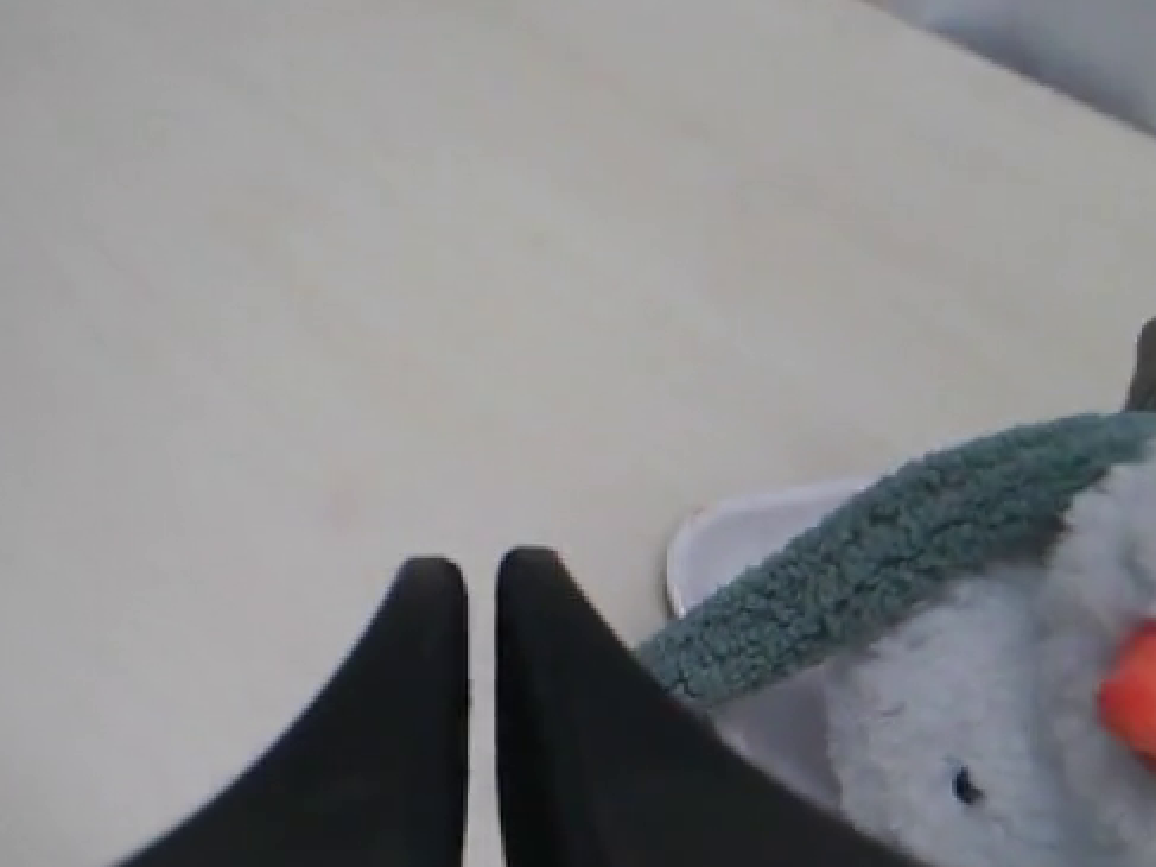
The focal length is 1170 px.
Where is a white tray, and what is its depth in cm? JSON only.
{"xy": [734, 535], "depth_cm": 41.3}
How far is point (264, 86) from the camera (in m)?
0.56
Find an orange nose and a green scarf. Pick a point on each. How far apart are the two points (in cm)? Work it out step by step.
Orange nose: pixel (1154, 701), depth ≈ 20.9 cm
Green scarf: pixel (888, 549), depth ≈ 30.4 cm
Offset in the image plane ≈ 1.6 cm
Depth offset = 30.4 − 20.9 = 9.5 cm
Distance = √(offset in the image plane² + depth offset²) = √(1.6² + 9.5²) = 9.6 cm
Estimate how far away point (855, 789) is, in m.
0.30
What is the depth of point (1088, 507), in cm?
25.3
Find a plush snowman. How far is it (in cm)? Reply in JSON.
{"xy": [995, 782], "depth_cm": 26.7}
